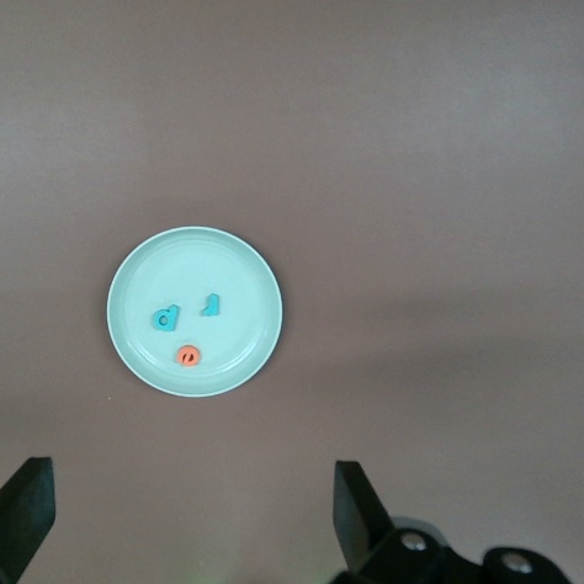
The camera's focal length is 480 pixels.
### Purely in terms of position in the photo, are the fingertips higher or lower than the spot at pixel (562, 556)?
Higher.

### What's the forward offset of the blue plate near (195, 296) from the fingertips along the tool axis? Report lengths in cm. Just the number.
40.1

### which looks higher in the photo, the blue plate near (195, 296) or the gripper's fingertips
The blue plate near (195, 296).

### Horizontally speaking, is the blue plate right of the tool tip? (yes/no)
No.

